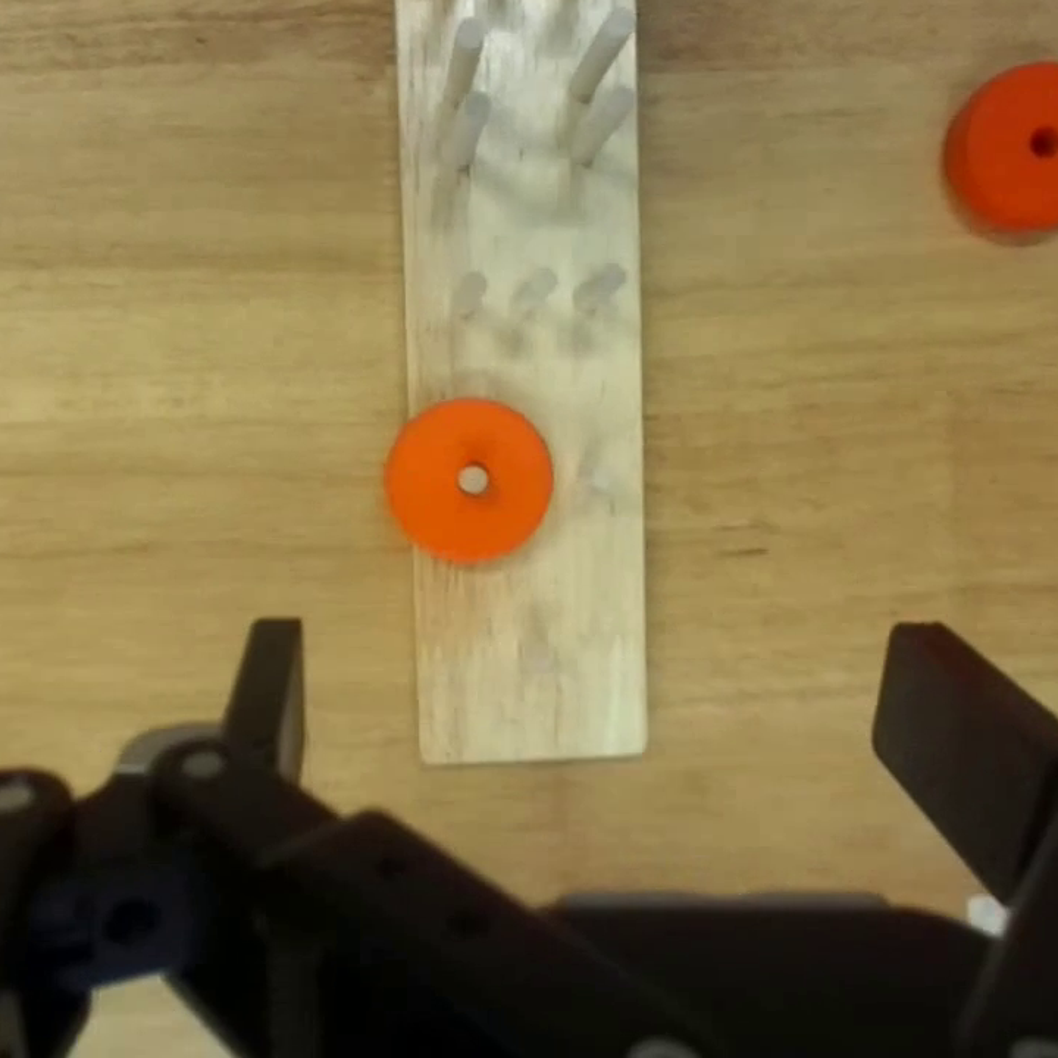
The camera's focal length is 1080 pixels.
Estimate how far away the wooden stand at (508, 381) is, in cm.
25.4
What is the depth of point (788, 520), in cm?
26.2
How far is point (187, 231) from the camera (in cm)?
25.5
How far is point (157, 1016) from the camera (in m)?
0.270
